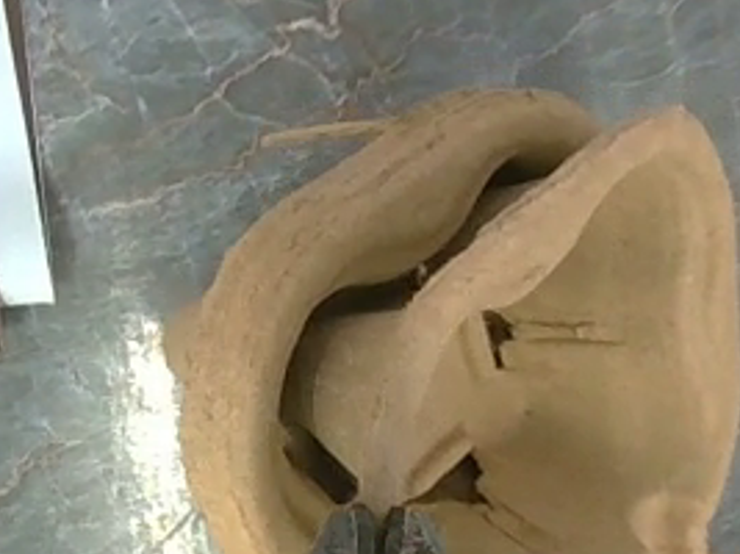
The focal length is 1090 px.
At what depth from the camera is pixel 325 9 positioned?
0.250 m

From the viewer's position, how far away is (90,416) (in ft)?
0.838

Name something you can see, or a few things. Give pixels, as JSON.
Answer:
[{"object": "brown pulp cup carrier", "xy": [597, 325]}]

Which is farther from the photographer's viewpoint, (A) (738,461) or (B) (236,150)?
(A) (738,461)

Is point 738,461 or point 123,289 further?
point 738,461

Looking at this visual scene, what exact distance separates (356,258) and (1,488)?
0.119 metres

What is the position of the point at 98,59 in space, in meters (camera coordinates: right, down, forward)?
(-0.058, -0.046, 0.239)

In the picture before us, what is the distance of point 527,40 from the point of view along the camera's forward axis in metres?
0.264

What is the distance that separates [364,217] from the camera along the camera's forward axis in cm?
19.0

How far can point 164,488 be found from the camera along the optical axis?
0.264m

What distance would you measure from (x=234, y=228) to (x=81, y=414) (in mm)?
57

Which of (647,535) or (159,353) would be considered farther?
(159,353)

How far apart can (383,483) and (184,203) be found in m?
0.120

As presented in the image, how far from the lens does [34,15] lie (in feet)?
0.767

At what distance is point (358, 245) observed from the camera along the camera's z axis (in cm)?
18.9

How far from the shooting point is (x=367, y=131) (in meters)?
0.258

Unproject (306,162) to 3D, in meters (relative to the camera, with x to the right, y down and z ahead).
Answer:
(-0.015, -0.026, 0.256)

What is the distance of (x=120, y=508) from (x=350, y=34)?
125 millimetres
